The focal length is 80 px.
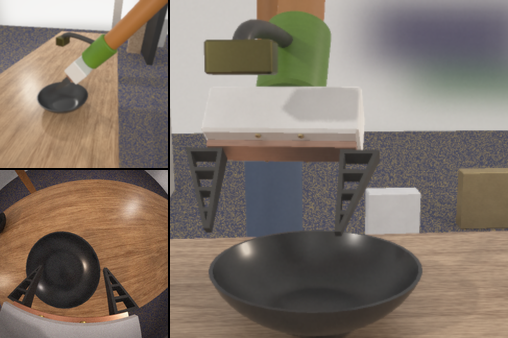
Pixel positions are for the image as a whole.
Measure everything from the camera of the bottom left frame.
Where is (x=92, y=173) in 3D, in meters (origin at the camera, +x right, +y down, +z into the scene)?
(0.222, -1.862, 1.085)

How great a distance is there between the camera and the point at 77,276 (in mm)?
172

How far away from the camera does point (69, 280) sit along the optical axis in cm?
17.1

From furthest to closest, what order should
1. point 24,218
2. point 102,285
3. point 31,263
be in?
point 24,218 > point 102,285 > point 31,263

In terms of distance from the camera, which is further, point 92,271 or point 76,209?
point 76,209

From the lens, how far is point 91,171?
3.619ft

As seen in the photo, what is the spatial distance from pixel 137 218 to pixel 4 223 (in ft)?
1.66

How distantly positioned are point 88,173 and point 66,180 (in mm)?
568

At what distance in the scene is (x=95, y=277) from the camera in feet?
0.48

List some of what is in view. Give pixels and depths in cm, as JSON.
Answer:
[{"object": "bowl", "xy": [64, 269], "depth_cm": 17.4}]

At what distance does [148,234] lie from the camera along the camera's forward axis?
0.19 m

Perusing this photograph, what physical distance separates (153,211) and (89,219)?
305 mm

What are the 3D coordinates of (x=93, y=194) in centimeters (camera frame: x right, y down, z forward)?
(3.5, -20.3, 20.8)

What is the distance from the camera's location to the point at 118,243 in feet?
0.61

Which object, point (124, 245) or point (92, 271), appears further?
point (124, 245)

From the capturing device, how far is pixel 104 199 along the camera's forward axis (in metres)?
0.20

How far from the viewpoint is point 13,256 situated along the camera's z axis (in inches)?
7.11

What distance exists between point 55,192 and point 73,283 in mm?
306
